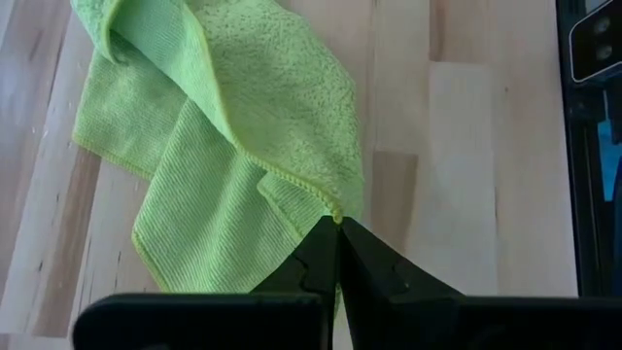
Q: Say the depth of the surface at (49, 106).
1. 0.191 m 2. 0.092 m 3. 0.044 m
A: 1
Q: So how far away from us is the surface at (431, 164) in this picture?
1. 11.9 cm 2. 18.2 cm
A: 2
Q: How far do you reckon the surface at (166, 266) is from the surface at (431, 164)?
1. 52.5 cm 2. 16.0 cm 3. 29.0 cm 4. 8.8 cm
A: 2
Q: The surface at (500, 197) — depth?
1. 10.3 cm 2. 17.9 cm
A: 2
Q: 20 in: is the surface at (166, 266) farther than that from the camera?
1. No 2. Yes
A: 1
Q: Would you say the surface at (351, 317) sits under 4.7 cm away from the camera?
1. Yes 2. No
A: 2
